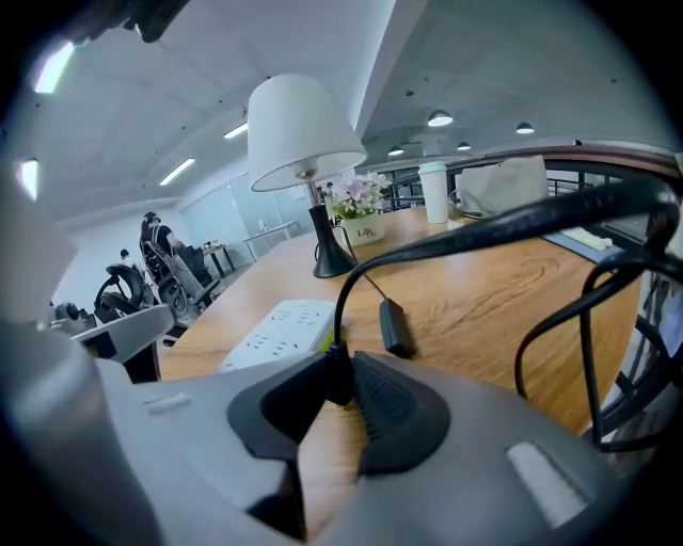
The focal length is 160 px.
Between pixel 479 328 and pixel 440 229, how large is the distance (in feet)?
1.198

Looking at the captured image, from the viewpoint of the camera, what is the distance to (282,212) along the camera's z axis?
388.5 cm

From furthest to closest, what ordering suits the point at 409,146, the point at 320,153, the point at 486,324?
the point at 409,146 → the point at 320,153 → the point at 486,324

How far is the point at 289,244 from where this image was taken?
772 millimetres

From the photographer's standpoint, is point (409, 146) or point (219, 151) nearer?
point (219, 151)

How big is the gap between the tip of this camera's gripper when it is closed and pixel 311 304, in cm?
8.9

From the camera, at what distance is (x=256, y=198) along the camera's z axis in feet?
12.074

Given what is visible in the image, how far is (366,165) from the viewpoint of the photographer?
196.51 inches

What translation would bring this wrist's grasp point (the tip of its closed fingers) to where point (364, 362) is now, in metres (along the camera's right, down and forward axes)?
(0.021, 0.002, -0.015)

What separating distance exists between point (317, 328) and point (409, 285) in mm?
144

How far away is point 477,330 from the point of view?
12.1 cm

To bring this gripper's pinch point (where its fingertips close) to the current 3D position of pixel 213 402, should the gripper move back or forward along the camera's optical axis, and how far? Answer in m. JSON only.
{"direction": "back", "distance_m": 0.068}

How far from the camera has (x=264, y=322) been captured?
0.579 ft

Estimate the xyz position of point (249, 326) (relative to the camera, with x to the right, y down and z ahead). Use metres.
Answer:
(-0.146, 0.085, 0.227)

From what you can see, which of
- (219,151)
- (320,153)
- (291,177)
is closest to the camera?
(320,153)

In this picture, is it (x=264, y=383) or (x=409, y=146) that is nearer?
(x=264, y=383)

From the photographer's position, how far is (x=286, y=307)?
0.195 metres

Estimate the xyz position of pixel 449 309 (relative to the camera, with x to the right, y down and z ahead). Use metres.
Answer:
(0.119, 0.040, 0.157)

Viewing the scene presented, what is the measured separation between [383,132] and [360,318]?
21.442ft

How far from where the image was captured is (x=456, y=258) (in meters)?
0.248

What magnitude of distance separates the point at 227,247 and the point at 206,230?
0.857 metres

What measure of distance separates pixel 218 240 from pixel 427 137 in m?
7.608

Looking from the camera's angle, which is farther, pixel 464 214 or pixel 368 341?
pixel 464 214

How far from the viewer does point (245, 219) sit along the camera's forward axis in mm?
3835

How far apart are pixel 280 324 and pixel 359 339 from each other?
0.285ft

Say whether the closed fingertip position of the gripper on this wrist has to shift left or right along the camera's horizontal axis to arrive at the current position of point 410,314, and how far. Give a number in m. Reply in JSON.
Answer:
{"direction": "right", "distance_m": 0.084}

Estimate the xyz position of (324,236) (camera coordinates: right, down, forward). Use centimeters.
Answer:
(-3.3, -7.2, 30.7)
